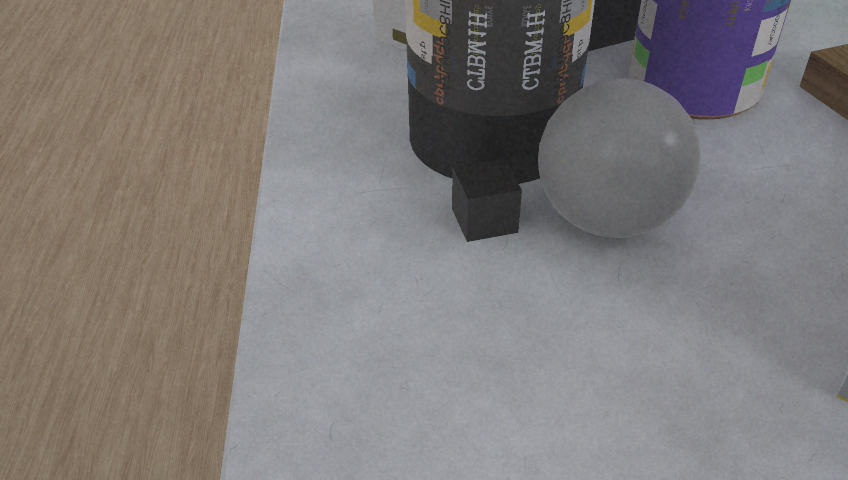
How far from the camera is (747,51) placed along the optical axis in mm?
397

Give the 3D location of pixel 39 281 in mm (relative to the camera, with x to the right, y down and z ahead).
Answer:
(-808, 87, 1646)

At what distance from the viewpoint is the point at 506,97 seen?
1.155 feet

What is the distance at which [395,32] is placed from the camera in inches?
19.19

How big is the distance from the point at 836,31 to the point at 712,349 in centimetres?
30.7

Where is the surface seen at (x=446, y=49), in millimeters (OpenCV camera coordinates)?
(10, -84, 345)

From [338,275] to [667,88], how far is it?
0.210 m

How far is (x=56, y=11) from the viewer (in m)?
2.638

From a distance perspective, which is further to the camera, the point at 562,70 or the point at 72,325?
the point at 72,325

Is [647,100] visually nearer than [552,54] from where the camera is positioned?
Yes

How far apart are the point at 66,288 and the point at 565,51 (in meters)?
1.525

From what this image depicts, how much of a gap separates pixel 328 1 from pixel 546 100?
0.812 feet

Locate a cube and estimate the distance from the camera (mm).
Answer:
(486, 199), 340 mm

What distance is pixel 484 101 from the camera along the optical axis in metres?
0.354

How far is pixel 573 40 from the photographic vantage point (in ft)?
1.140

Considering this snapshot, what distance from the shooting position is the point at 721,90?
41.0cm

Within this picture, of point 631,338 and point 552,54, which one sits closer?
point 631,338

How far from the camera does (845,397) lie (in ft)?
0.927
